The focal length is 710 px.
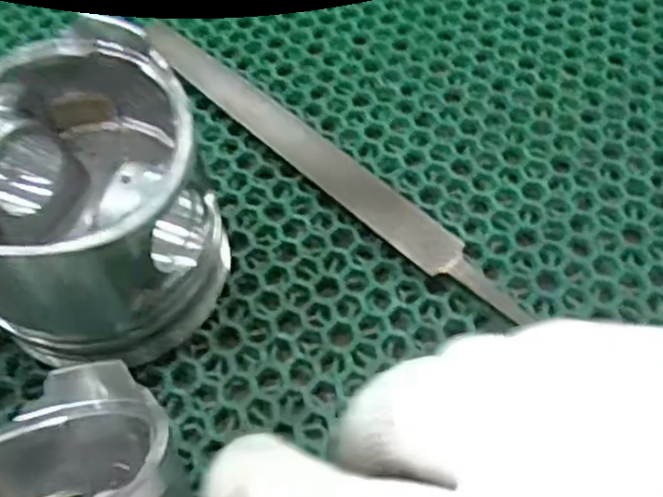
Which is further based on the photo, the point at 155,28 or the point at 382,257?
the point at 155,28

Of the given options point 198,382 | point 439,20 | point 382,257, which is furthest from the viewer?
point 439,20

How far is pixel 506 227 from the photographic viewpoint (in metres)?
0.288

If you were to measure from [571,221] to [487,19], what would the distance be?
4.98 inches

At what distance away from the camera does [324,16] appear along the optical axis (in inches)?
14.35

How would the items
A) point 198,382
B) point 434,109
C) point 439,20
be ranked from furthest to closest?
point 439,20 > point 434,109 > point 198,382

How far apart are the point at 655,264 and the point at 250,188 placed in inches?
6.56

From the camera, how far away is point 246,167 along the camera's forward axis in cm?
31.0

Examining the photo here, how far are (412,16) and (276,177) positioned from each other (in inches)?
4.81

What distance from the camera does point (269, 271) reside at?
281 millimetres

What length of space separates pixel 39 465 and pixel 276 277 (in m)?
0.112

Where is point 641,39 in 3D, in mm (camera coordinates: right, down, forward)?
(149, -101, 342)

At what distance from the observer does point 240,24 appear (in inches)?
14.37

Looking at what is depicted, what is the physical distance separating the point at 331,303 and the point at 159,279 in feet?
0.230

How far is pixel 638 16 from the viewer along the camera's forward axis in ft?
1.153

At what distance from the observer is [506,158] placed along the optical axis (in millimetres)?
307

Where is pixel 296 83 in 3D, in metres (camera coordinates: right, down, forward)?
(-0.017, -0.079, 0.339)

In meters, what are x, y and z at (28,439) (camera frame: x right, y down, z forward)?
(-0.085, 0.054, 0.199)

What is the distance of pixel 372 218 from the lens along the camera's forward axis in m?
0.286

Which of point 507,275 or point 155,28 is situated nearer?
point 507,275

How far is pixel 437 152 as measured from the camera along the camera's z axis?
310mm

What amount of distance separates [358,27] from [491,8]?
6.8 cm

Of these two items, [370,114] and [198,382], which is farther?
[370,114]
